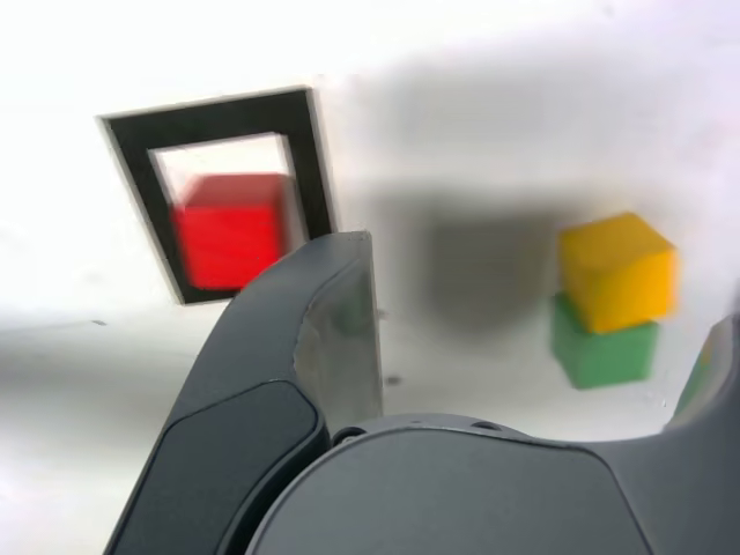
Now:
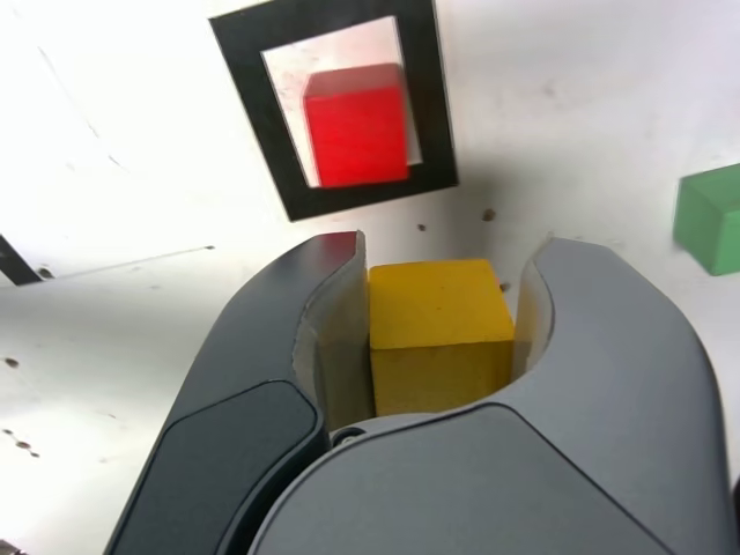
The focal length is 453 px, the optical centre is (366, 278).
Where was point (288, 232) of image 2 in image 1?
[178, 315]
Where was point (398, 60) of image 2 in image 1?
[282, 170]
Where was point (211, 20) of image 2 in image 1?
[100, 118]
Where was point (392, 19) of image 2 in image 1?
[277, 134]
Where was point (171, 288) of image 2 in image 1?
[56, 359]
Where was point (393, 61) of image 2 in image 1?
[277, 171]
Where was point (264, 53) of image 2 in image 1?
[153, 152]
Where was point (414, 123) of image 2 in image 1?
[301, 225]
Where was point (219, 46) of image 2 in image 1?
[108, 142]
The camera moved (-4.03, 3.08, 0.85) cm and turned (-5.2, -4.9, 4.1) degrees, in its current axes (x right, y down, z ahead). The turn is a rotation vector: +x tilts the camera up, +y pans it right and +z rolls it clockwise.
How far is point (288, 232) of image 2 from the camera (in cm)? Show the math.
Same point in image 1: (178, 315)
Lens distortion: small
Without the rotation = (178, 315) rotated by (5.2, 4.9, -4.1) degrees = (224, 285)
Disparity in x = 224 − 288 = -64 px
Pixels from centre = 224 − 366 = -142 px
Depth = (focal length × move right − pixels from centre × move ahead) / disparity = (453 × (-4.03) − (-142) × 0.85) / (-64) = (-1825.59 − (-120.7)) / (-64) = -1704.89 / (-64) = 26.6 cm
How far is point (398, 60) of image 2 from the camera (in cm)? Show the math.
Same point in image 1: (282, 170)
Lens distortion: small
Without the rotation = (282, 170) rotated by (5.2, 4.9, -4.1) degrees = (311, 132)
Disparity in x = 311 − 398 = -87 px
Pixels from centre = 311 − 366 = -55 px
Depth = (focal length × move right − pixels from centre × move ahead) / disparity = (453 × (-4.03) − (-55) × 0.85) / (-87) = (-1825.59 − (-46.75)) / (-87) = -1778.84 / (-87) = 20.4 cm
